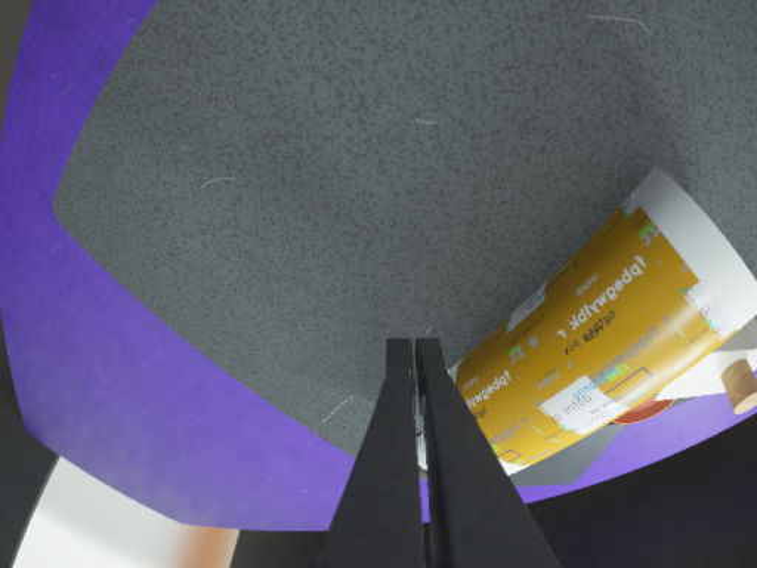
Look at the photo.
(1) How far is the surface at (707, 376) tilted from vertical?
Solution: 90 degrees
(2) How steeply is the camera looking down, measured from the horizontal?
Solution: 49 degrees
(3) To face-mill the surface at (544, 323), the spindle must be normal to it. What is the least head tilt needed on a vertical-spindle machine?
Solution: 81 degrees
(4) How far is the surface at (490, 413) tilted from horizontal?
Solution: 51 degrees
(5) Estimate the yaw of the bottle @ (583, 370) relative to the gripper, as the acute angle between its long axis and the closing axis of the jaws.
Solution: 62 degrees
